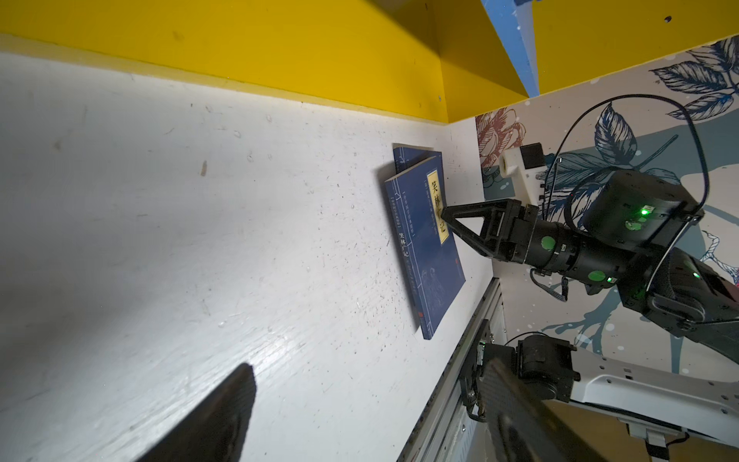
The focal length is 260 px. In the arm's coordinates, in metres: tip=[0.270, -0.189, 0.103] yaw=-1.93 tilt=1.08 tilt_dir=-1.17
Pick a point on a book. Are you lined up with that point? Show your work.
Book: pixel (435, 273)
Where the gripper would land, going straight down: (234, 341)
Offset right in the image ~ 0.244 m
Offset up in the image ~ 0.037 m
Image right, in the arm's axes = (cos(yaw), sin(yaw)) = (cos(-1.93), sin(-1.93)) = (-0.352, -0.936)
Image up, in the arm's axes = (-sin(yaw), cos(yaw)) = (0.936, -0.352)
Move = offset right * image right + offset up * image up = 0.244 * (-0.352, -0.936) + 0.037 * (0.936, -0.352) = (-0.051, -0.241) m
New position = tip + move = (0.270, -0.189) + (-0.051, -0.241) = (0.219, -0.430) m
Length of the move = sqrt((-0.051)**2 + (-0.241)**2) = 0.246 m
Lined up (within 0.02 m)? 0.246 >= 0.02, so no
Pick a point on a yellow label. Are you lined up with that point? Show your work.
Yellow label: pixel (432, 177)
Where the gripper would land, going straight down: (234, 341)
Offset right in the image ~ 0.232 m
Offset up in the image ~ 0.155 m
Image right, in the arm's axes = (cos(yaw), sin(yaw)) = (cos(-1.93), sin(-1.93)) = (-0.352, -0.936)
Image up, in the arm's axes = (-sin(yaw), cos(yaw)) = (0.936, -0.352)
Move = offset right * image right + offset up * image up = 0.232 * (-0.352, -0.936) + 0.155 * (0.936, -0.352) = (0.063, -0.272) m
New position = tip + move = (0.270, -0.189) + (0.063, -0.272) = (0.333, -0.461) m
Length of the move = sqrt(0.063**2 + (-0.272)**2) = 0.279 m
Lined up (within 0.02 m)? 0.279 >= 0.02, so no
